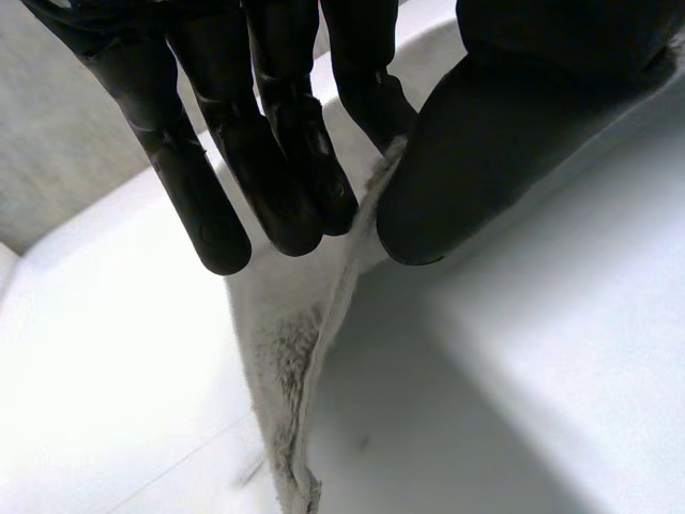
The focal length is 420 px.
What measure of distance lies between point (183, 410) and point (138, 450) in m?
0.035

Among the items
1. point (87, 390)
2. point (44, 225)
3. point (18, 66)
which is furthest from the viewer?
point (44, 225)

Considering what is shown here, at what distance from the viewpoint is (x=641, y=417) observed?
18.6cm

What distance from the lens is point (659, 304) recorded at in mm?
213

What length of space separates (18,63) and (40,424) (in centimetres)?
46.9

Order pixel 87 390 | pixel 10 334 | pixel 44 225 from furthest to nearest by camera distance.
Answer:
pixel 44 225 > pixel 10 334 > pixel 87 390

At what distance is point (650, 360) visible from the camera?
199 millimetres

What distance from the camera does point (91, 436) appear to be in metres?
0.284

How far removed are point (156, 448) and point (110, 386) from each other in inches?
3.08

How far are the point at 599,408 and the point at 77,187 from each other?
0.691 meters

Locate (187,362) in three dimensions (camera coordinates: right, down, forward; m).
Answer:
(-0.109, 0.071, 0.293)

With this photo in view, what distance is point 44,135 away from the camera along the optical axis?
57.3 centimetres

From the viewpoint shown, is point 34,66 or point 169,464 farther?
point 34,66

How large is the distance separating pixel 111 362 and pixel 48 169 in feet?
1.373

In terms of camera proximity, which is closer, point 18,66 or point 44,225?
point 18,66

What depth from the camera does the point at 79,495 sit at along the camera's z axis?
25.5cm

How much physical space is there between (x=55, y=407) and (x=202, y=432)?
0.491 ft

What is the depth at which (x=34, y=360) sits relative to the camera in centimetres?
37.3

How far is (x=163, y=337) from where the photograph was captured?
1.045ft

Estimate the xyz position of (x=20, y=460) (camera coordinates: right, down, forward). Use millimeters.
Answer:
(-230, 143, 297)

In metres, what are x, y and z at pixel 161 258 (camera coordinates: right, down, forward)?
(-0.170, -0.002, 0.391)

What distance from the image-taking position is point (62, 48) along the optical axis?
53.9 cm

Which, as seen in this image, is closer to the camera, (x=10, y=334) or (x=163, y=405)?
(x=163, y=405)
